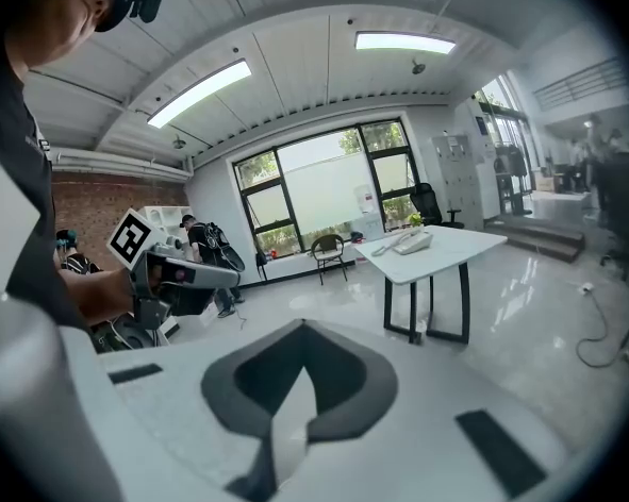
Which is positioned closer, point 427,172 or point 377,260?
point 377,260

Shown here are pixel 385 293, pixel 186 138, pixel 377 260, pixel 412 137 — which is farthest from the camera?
pixel 412 137

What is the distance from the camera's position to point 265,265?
9.989 ft

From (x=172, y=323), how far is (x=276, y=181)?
304.1cm

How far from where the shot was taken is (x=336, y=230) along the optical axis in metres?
3.168

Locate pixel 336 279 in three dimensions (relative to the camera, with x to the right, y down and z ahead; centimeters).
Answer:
(35.8, 45.4, 255.4)

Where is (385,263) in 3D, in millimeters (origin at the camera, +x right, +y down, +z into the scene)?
(357, 63, 771)

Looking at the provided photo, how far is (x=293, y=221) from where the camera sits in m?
3.106

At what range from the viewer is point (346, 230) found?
124.81 inches

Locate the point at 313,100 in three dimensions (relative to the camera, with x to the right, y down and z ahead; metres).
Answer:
(0.004, -2.433, 2.005)

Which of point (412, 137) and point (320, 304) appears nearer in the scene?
point (320, 304)

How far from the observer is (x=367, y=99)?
2128 mm

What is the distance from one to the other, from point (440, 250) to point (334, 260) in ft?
7.507

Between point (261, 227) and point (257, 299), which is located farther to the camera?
point (261, 227)

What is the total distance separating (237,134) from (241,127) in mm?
232

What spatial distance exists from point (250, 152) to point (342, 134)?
6.018 ft

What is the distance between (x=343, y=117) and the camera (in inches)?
91.70

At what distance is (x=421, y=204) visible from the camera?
7.255 feet

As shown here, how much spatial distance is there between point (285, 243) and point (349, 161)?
81.65 inches

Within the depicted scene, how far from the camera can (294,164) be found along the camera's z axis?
2876 mm

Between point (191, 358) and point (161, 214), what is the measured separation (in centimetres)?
225.1

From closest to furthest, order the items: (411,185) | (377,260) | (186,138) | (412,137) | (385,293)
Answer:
(377,260)
(385,293)
(186,138)
(412,137)
(411,185)

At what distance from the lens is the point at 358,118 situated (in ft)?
7.843
